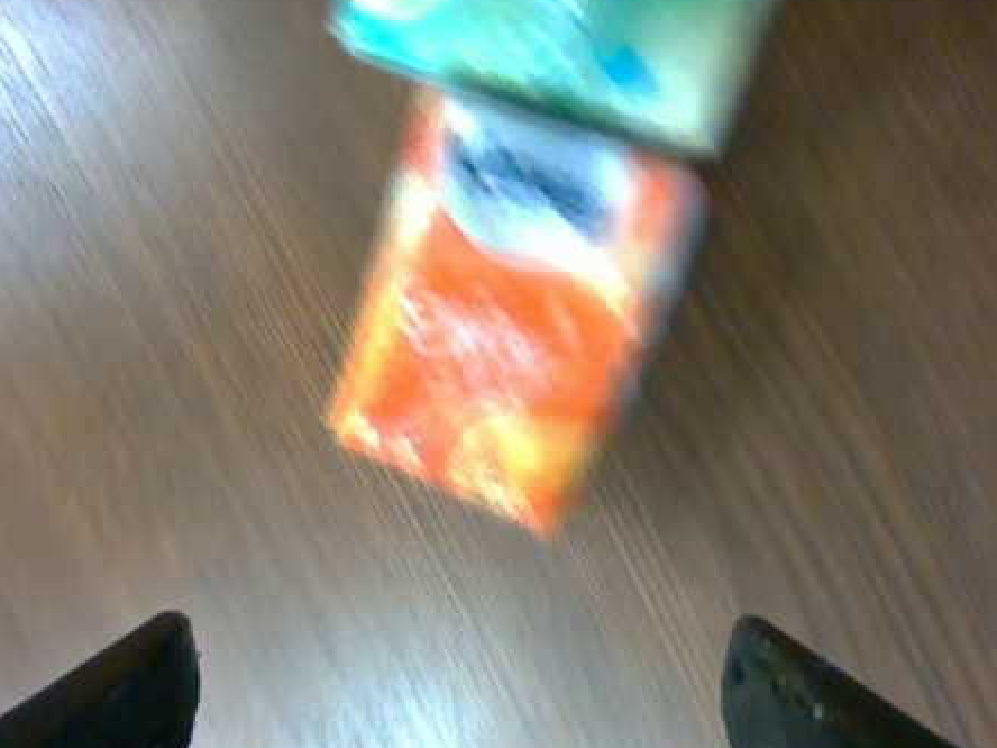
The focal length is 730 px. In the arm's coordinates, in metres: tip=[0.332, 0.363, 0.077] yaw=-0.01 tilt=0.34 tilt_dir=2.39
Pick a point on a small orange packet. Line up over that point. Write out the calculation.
Small orange packet: at (540, 234)
Where the gripper would land: (526, 505)
Error right in the picture ≈ 0.001 m
Error up in the picture ≈ 0.054 m
Picture right, in the arm's axes = (cos(yaw), sin(yaw)) = (cos(-0.01), sin(-0.01)) = (1.000, -0.010)
Picture up, in the arm's axes = (-sin(yaw), cos(yaw)) = (0.010, 1.000)
Move = error right × picture right + error up × picture up = 0.001 × (1.000, -0.010) + 0.054 × (0.010, 1.000) = (0.002, 0.054) m
Goal = tip + move = (0.332, 0.363) + (0.002, 0.054) = (0.334, 0.417) m
Distance to move = √(0.002² + 0.054²) = 0.054 m
Already lined up (within 0.02 m)? 0.054 ≥ 0.02, so no
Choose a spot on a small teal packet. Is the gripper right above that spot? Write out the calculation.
Small teal packet: at (620, 55)
Where the gripper would land: (526, 505)
Error right in the picture ≈ 0.014 m
Error up in the picture ≈ 0.084 m
Picture right, in the arm's axes = (cos(yaw), sin(yaw)) = (cos(-0.01), sin(-0.01)) = (1.000, -0.010)
Picture up, in the arm's axes = (-sin(yaw), cos(yaw)) = (0.010, 1.000)
Move = error right × picture right + error up × picture up = 0.014 × (1.000, -0.010) + 0.084 × (0.010, 1.000) = (0.015, 0.084) m
Goal = tip + move = (0.332, 0.363) + (0.015, 0.084) = (0.347, 0.447) m
Distance to move = √(0.015² + 0.084²) = 0.085 m
Lined up (within 0.02 m)? 0.085 ≥ 0.02, so no
